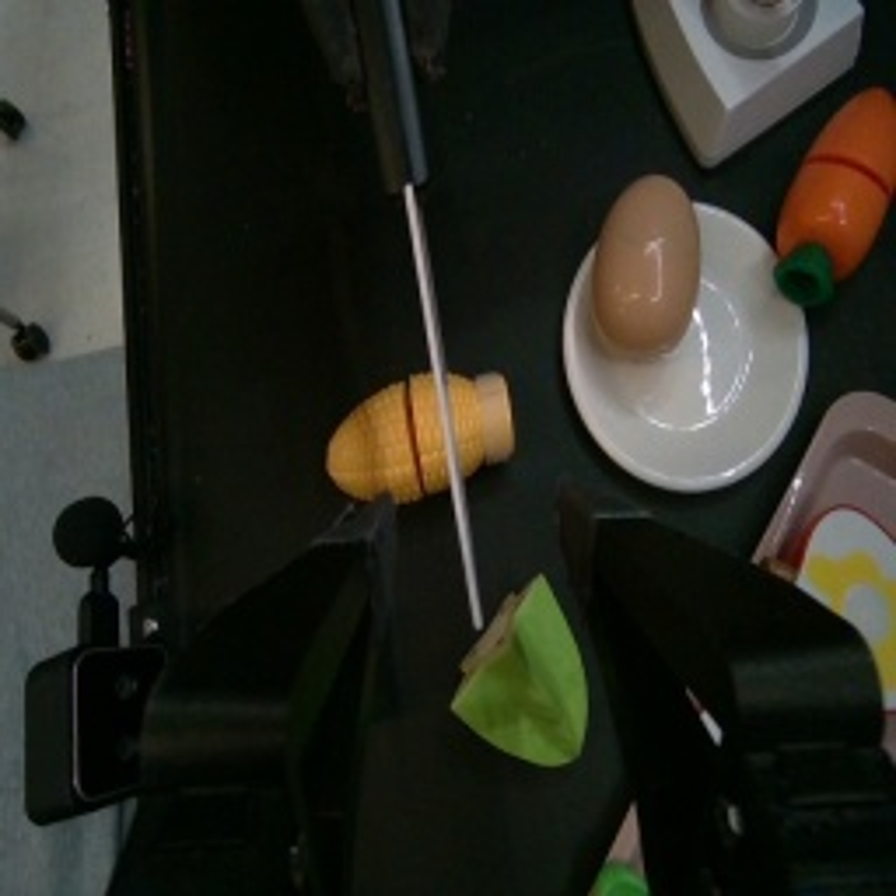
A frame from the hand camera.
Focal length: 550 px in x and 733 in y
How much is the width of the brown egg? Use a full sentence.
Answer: The width across the brown egg works out to 4.0 cm.
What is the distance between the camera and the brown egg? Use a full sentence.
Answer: The brown egg has a depth from the camera of 21.6 cm.
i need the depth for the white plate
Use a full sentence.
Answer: The estimated depth of the white plate from the camera is 23.7 cm.
